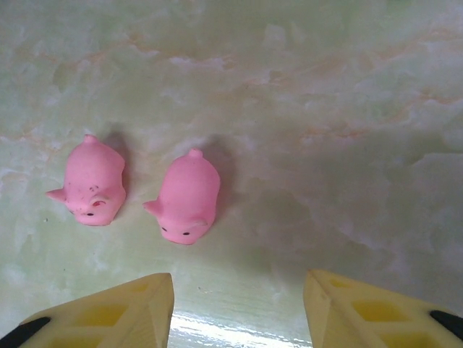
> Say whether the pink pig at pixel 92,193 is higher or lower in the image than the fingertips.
higher
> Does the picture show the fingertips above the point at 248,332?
yes
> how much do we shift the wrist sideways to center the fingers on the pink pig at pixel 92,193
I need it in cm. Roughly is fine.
left 8
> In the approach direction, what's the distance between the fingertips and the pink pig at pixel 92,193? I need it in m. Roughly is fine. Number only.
0.06
